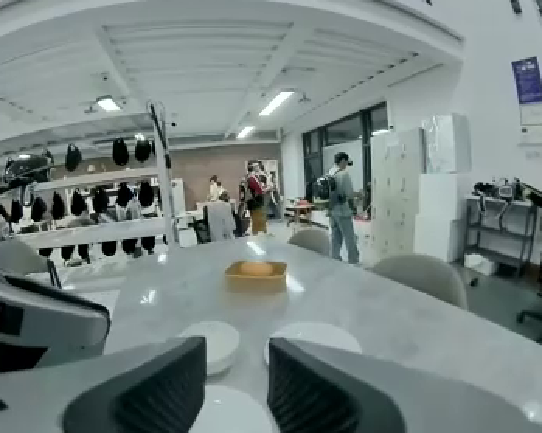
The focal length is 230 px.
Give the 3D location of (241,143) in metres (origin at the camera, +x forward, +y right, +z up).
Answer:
(4.877, -0.612, 1.581)

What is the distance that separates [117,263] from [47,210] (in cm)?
87.7

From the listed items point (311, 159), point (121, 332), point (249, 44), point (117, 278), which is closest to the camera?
point (121, 332)

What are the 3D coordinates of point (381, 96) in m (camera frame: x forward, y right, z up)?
(3.454, 1.818, 1.912)

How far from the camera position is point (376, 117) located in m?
4.030

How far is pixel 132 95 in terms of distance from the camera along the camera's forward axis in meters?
2.644

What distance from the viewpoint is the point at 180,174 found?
4669 mm

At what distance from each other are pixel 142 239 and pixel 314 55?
9.831 ft

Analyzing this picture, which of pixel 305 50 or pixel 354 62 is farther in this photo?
pixel 354 62

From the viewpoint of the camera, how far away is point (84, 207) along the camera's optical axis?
1667 mm

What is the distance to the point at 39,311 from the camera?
93 millimetres

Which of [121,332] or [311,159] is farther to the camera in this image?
[311,159]

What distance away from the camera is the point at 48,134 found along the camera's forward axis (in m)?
1.209

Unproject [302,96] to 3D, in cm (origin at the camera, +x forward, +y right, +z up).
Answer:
(340.1, 51.0, 183.2)

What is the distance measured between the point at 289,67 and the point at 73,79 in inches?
113.01

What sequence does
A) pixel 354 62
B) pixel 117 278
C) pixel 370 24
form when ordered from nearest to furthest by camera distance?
1. pixel 117 278
2. pixel 370 24
3. pixel 354 62

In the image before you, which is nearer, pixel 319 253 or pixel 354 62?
pixel 319 253

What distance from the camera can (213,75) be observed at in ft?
9.488

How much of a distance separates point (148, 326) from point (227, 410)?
0.275 meters

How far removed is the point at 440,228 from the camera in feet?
7.699

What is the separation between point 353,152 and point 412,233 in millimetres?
2386

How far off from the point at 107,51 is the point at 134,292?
7.886 ft

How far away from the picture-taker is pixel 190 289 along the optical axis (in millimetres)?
602
